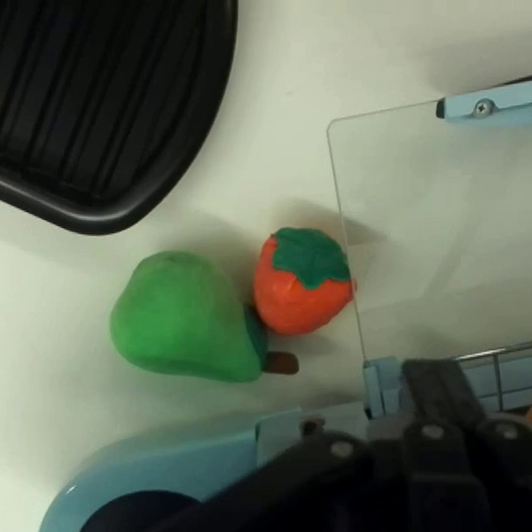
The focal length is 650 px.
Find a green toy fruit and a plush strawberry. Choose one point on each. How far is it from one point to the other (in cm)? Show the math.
Green toy fruit: pixel (188, 331), depth ≈ 30.3 cm
Plush strawberry: pixel (302, 280), depth ≈ 31.0 cm
Difference in the image plane ≈ 5.8 cm
Depth difference = 31.0 − 30.3 = 0.7 cm
Distance = √(difference in the image plane² + depth difference²) = √(5.8² + 0.7²) = 5.8 cm
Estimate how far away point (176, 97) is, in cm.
31.8
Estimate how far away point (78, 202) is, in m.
0.327
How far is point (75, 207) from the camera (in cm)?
32.4
